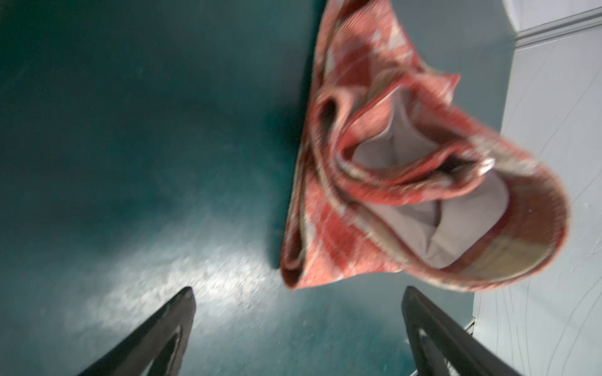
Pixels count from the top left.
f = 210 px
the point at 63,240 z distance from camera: 10.8 cm.
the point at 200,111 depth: 13.7 cm.
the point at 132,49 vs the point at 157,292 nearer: The point at 132,49.
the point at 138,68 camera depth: 11.7 cm.
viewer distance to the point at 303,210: 17.3 cm.
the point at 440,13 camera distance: 29.5 cm.
